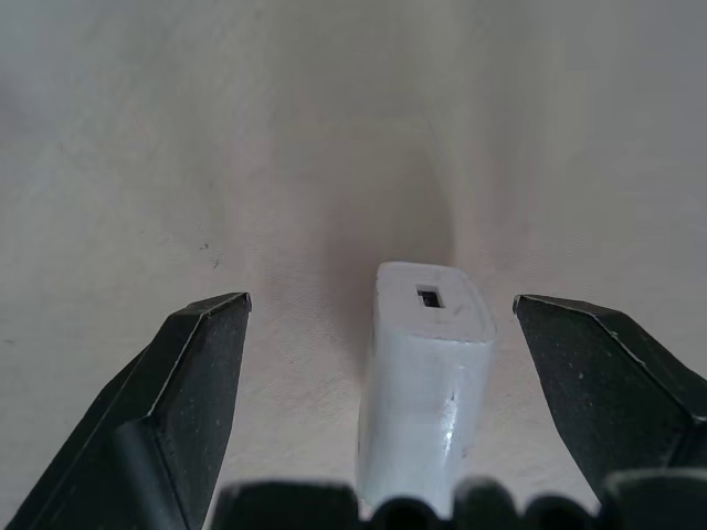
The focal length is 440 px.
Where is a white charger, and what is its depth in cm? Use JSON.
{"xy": [433, 336], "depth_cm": 8.0}
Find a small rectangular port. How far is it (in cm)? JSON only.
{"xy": [428, 295], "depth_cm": 9.3}
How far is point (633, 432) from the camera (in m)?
0.067
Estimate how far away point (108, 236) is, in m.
0.113
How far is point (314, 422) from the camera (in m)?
0.130
